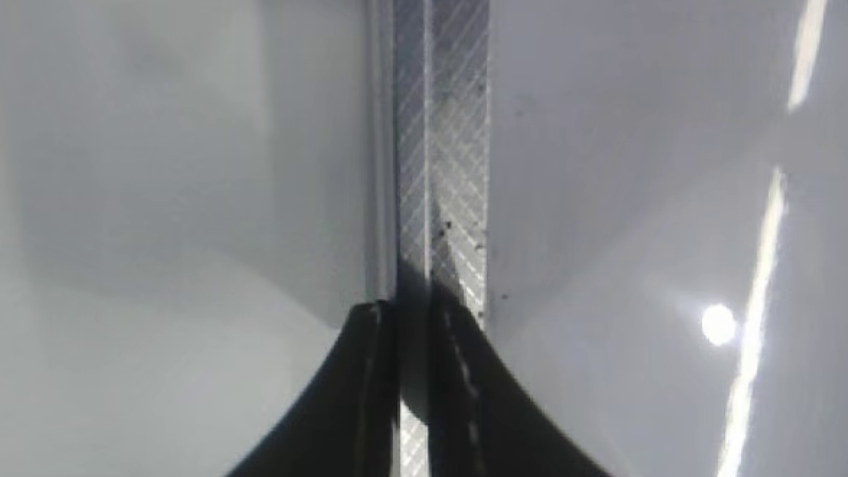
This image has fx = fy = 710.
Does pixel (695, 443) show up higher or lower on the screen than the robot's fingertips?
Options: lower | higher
lower
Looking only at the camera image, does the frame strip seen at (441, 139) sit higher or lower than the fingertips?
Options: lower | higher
higher
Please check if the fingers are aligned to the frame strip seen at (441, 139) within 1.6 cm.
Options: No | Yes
No
